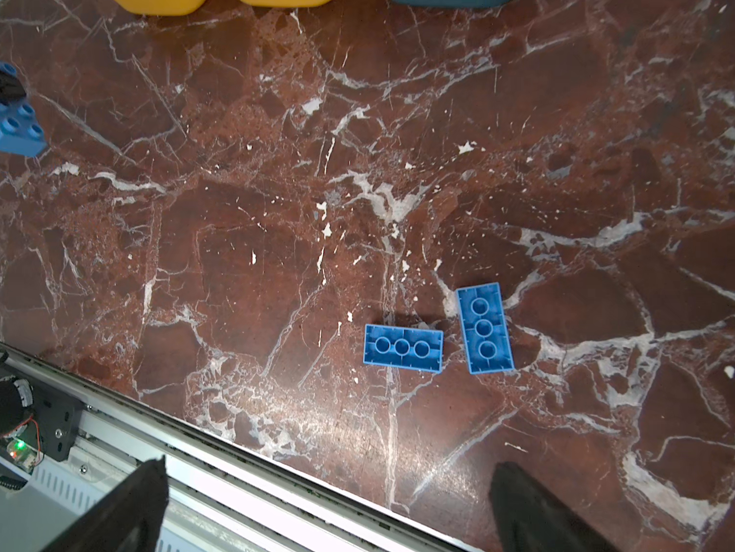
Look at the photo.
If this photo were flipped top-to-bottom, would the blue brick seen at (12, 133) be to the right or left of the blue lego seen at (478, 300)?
Left.
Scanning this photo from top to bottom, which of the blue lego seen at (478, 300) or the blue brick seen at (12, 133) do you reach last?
The blue lego.
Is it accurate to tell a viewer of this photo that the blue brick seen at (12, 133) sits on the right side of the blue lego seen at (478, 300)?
No.
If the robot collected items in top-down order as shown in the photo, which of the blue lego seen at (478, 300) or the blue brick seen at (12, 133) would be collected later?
The blue lego.
